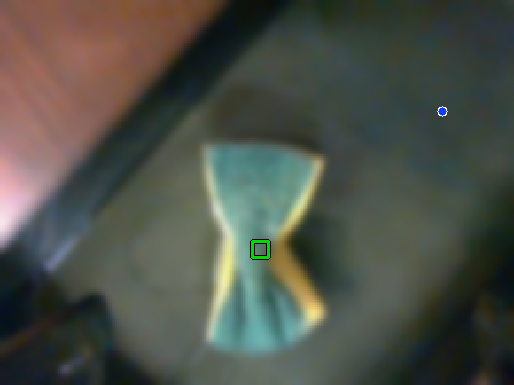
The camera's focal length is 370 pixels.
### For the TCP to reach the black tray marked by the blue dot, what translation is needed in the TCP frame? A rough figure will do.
78mm to the right, then 20mm up, then 120mm forward

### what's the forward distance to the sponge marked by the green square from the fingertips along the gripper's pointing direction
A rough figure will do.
60mm

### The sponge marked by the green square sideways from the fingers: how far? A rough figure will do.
14mm to the left

